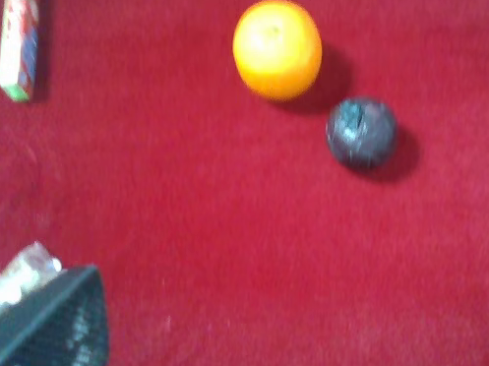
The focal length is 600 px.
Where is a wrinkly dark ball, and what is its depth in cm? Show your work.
Location: (360, 125)
Opposite edges: (326, 130), (395, 134)
Span in the image = sqrt((395 - 326)^2 + (134 - 130)^2) = 69 px
Real span: about 5.5 cm
Depth = focal length * real span / span in the image = 600 * 5.5 / 69 = 47.8 cm
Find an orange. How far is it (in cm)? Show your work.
Location: (277, 44)
Opposite edges: (233, 49), (322, 49)
Span in the image = 322 - 233 = 89 px
Real span: about 7.2 cm
Depth = focal length * real span / span in the image = 600 * 7.2 / 89 = 48.5 cm
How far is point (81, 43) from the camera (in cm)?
54.9
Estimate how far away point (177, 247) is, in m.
0.482
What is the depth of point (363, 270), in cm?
47.5
